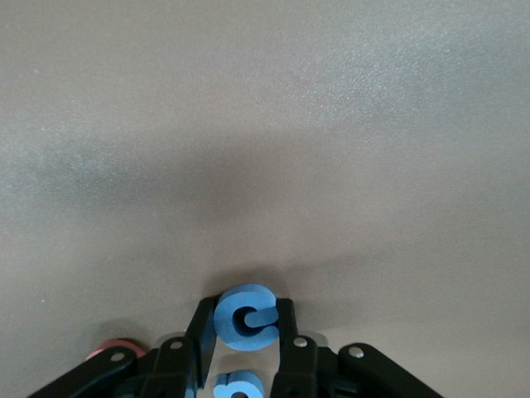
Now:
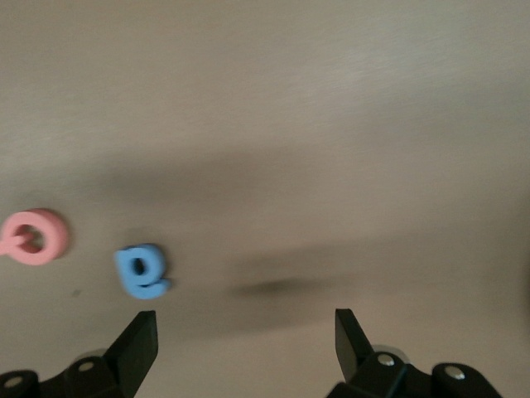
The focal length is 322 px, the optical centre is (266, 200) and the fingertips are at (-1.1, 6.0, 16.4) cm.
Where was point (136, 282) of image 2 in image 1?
out of view
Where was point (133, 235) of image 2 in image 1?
[228, 361]
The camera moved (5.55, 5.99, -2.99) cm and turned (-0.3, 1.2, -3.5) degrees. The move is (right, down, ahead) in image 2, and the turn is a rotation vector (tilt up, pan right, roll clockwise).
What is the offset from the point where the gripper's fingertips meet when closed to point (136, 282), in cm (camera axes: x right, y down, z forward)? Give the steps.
In image 1: out of view, so can't triangulate
Depth by eye ≈ 19.0 cm
Right of the camera = (x − centre x) × depth ÷ focal length = (136 − 266) × 19.0 ÷ 322 = -7.7 cm
Down from the camera = (y − centre y) × depth ÷ focal length = (282 − 200) × 19.0 ÷ 322 = 4.8 cm
Offset = (right, down, depth) − fingertips = (-7.7, 4.8, 19.0) − (-1.1, 6.0, 16.4) = (-6.6, -1.2, 2.6) cm
Would the fingertips close on that exact spot? no
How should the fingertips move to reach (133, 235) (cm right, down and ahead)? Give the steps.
In image 1: (228, 361)
Lens distortion: small
Without the rotation = (228, 361) rotated by (0.3, -1.2, 3.5) degrees = (212, 357)
Disparity in y = 357 − 235 = 122 px
Pixels from centre = 357 − 200 = 157 px
Depth = (focal length × move down − pixels from centre × move ahead) ÷ disparity = (322 × 5.99 − 157 × (-2.99)) ÷ 122 = (1928.78 − (-469.43)) ÷ 122 = 2398.21 ÷ 122 = 19.7 cm
Right of the camera = (x − centre x) × depth ÷ focal length = (133 − 266) × 19.7 ÷ 322 = -8.1 cm
Down from the camera = (y − centre y) × depth ÷ focal length = (235 − 200) × 19.7 ÷ 322 = 2.1 cm
Offset = (right, down, depth) − fingertips = (-8.1, 2.1, 19.7) − (-1.1, 6.0, 16.4) = (-7.0, -3.9, 3.3) cm
Would the fingertips close on that exact spot? no
